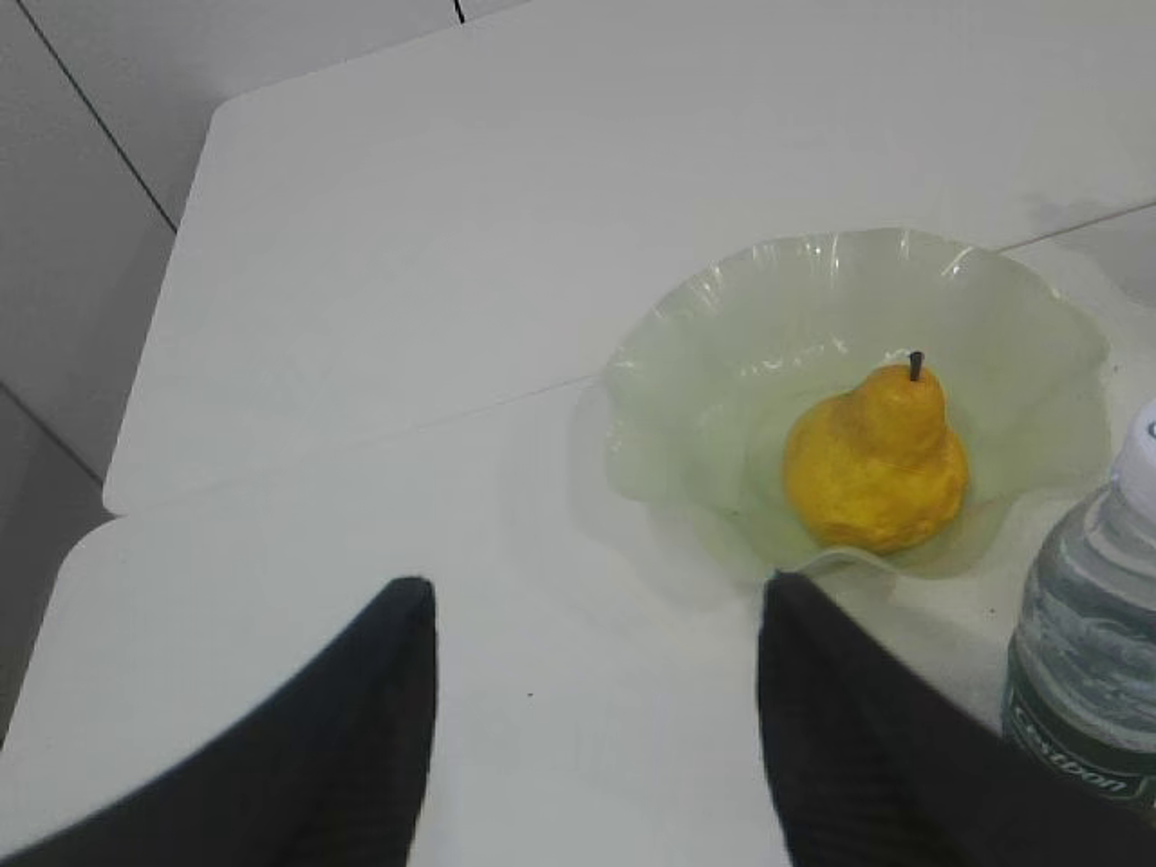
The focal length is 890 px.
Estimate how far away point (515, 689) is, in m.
0.389
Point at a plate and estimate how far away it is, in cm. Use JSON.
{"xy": [723, 362], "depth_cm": 47.1}
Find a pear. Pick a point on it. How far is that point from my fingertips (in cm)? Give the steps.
Where the fingertips would meet: at (596, 639), depth ≈ 12.0 cm
Pear: at (876, 461), depth ≈ 35.1 cm
Ahead = object depth − fingertip depth = 35.1 − 12.0 = 23.1 cm
Right of the fingertips ≈ 11.5 cm
Down from the fingertips ≈ -1.0 cm
Distance = √(ahead² + right² + down²) = √(23.1² + 11.5² + (-1.0)²) = 25.8 cm
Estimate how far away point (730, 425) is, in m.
0.460
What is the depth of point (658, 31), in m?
0.818
